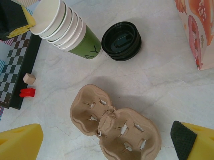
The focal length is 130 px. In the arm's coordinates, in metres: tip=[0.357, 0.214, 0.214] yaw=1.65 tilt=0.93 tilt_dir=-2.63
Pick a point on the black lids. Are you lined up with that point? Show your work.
Black lids: pixel (121, 40)
Spot straight below the gripper: (152, 128)
Error right in the image: about -0.049 m
Error up in the image: about 0.203 m
Image right, in the arm's axes = (cos(yaw), sin(yaw)) = (cos(1.65), sin(1.65)) = (-0.079, 0.997)
Image up, in the arm's axes = (-sin(yaw), cos(yaw)) = (-0.997, -0.079)
Move = error right * image right + error up * image up = -0.049 * (-0.079, 0.997) + 0.203 * (-0.997, -0.079) = (-0.199, -0.065) m
New position = tip + move = (0.357, 0.214) + (-0.199, -0.065) = (0.158, 0.149) m
Length of the move = sqrt((-0.199)^2 + (-0.065)^2) = 0.209 m
Lined up (within 0.02 m)? 0.209 >= 0.02, so no
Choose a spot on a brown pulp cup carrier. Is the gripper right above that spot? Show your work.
Brown pulp cup carrier: pixel (90, 106)
Spot straight below the gripper: (152, 128)
Error right in the image: about -0.158 m
Error up in the image: about 0.057 m
Image right, in the arm's axes = (cos(yaw), sin(yaw)) = (cos(1.65), sin(1.65)) = (-0.079, 0.997)
Image up, in the arm's axes = (-sin(yaw), cos(yaw)) = (-0.997, -0.079)
Move = error right * image right + error up * image up = -0.158 * (-0.079, 0.997) + 0.057 * (-0.997, -0.079) = (-0.044, -0.162) m
New position = tip + move = (0.357, 0.214) + (-0.044, -0.162) = (0.313, 0.052) m
Length of the move = sqrt((-0.044)^2 + (-0.162)^2) = 0.168 m
Lined up (within 0.02 m)? 0.168 >= 0.02, so no
